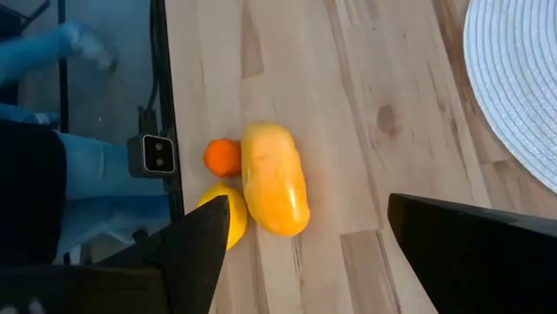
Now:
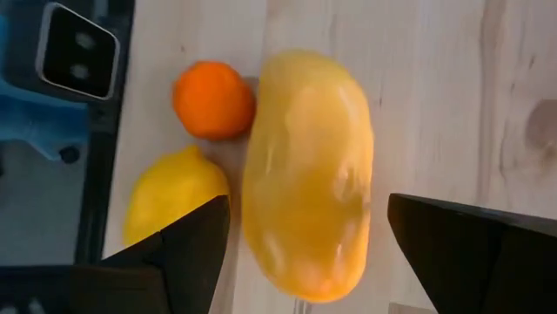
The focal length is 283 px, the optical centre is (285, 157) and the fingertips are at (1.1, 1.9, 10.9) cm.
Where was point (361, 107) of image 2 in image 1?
[289, 141]
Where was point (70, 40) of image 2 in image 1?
[153, 148]
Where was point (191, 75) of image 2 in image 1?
[210, 148]
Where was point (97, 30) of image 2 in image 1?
[163, 140]
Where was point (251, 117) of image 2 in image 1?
[240, 160]
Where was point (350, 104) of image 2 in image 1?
[282, 142]
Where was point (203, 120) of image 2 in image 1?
[221, 169]
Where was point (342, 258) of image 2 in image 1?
[296, 212]
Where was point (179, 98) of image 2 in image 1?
[207, 161]
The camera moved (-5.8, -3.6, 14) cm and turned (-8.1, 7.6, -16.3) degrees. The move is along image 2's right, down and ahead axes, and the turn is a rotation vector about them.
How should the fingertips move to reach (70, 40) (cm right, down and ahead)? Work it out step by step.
In image 1: (153, 148)
Lens distortion: small
With the camera's turn undone = (153, 148) rotated by (8.1, -7.6, 16.3) degrees = (115, 59)
Disparity in x = 115 − 70 = 45 px
Pixels from centre = 115 − 285 = -170 px
Depth = (focal length × move right − pixels from centre × move ahead) ÷ disparity = (283 × (-5.8) − (-170) × 14) ÷ 45 = (-1641.4 − (-2380)) ÷ 45 = 738.6 ÷ 45 = 16.4 cm
Right of the camera = (x − centre x) × depth ÷ focal length = (70 − 285) × 16.4 ÷ 283 = -12.5 cm
Down from the camera = (y − centre y) × depth ÷ focal length = (40 − 157) × 16.4 ÷ 283 = -6.8 cm
Offset = (right, down, depth) − fingertips = (-12.5, -6.8, 16.4) − (1.1, 1.9, 10.9) = (-13.6, -8.7, 5.5) cm
Would the fingertips close on that exact spot? no
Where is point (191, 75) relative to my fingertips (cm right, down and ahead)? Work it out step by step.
In image 1: (210, 148)
Lens distortion: small, but the point shifts too little to triangulate reliably
Depth by eye ≈ 14.7 cm
Right of the camera = (x − centre x) × depth ÷ focal length = (191 − 285) × 14.7 ÷ 283 = -4.9 cm
Down from the camera = (y − centre y) × depth ÷ focal length = (75 − 157) × 14.7 ÷ 283 = -4.3 cm
Offset = (right, down, depth) − fingertips = (-4.9, -4.3, 14.7) − (1.1, 1.9, 10.9) = (-6.0, -6.2, 3.8) cm
Would the fingertips close on that exact spot? no
